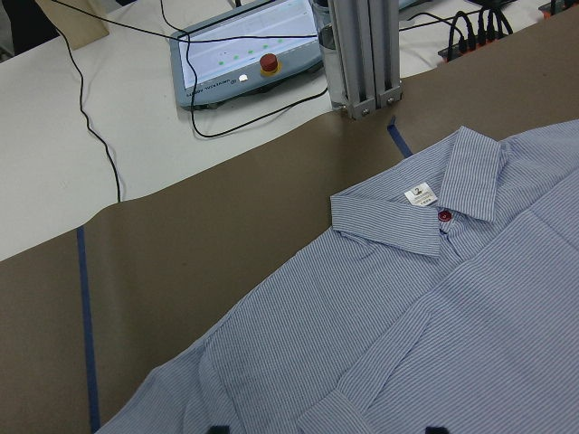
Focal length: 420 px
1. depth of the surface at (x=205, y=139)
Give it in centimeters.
I'd say 69.6 centimeters.
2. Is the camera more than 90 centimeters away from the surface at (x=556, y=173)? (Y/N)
N
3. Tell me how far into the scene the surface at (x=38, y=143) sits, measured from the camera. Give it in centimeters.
The surface at (x=38, y=143) sits about 79.8 centimeters away.
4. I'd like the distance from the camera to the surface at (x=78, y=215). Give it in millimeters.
Its depth is about 677 millimeters.
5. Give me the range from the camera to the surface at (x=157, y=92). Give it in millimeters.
I'd say 789 millimeters.
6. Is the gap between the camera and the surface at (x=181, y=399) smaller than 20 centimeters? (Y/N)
N
